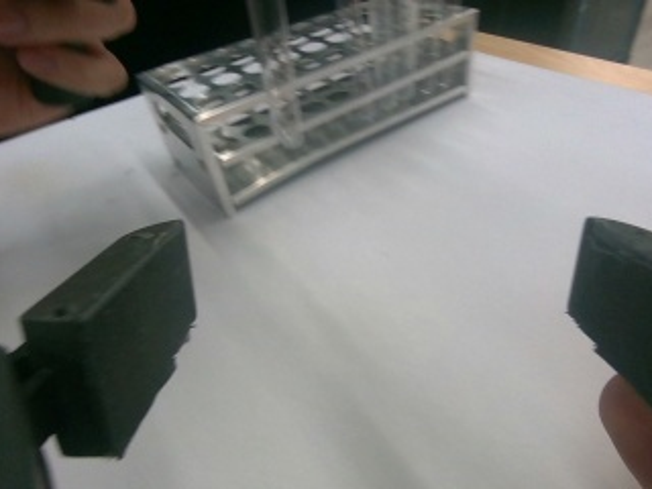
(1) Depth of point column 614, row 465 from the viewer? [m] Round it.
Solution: ~0.16 metres
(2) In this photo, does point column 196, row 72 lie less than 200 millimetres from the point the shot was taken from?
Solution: no
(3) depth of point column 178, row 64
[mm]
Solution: ~330 millimetres
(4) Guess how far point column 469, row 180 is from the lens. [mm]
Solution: ~300 millimetres
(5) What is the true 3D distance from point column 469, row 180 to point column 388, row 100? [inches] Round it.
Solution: ~4 inches
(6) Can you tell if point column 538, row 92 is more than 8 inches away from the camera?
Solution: yes
